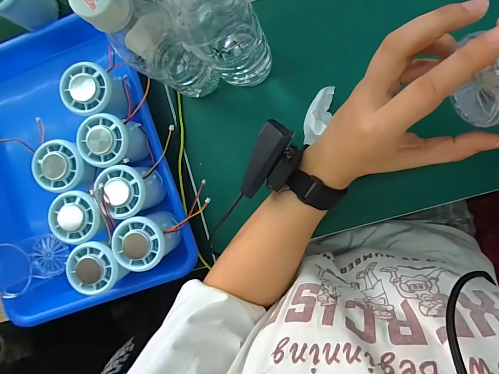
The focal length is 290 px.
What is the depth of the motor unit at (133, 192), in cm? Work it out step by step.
Endpoints: (92, 190), (165, 190)
Real size ≈ 8.0 cm
Size in the image = 165 - 92 = 73 px
Depth = focal length · real size / size in the image = 290 · 8.0 / 73 = 31.8 cm
